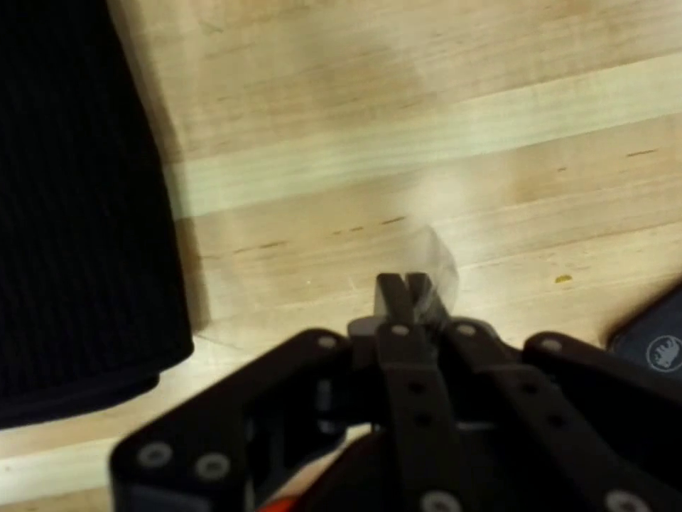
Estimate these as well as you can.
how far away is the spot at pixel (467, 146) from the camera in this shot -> about 0.249 m
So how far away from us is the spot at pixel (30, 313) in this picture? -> about 0.219 m
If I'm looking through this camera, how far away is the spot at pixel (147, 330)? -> about 0.226 m
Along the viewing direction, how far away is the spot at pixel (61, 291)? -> about 0.221 m
